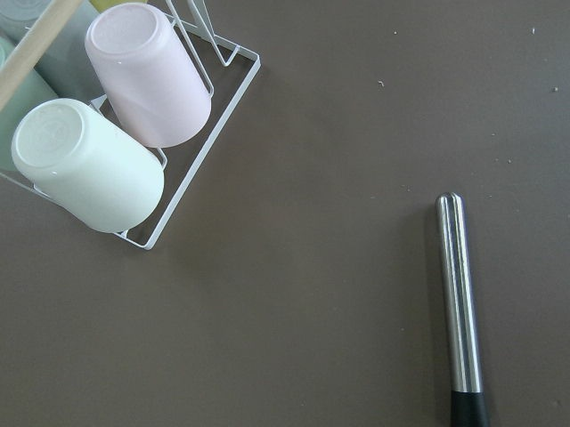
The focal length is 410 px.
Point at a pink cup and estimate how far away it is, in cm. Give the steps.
Location: (157, 93)
Edge pixels: (107, 95), (187, 55)
Span in pixels = sqrt((187 - 107)^2 + (95 - 55)^2) = 89 px
Physical span ≈ 6.2 cm
Depth = focal length * physical span / span in pixels = 410 * 6.2 / 89 = 28.6 cm
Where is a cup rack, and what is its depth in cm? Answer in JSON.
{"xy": [158, 221], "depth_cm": 40.2}
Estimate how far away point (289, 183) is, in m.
0.408
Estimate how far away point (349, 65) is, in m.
0.438
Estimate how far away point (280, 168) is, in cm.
41.3
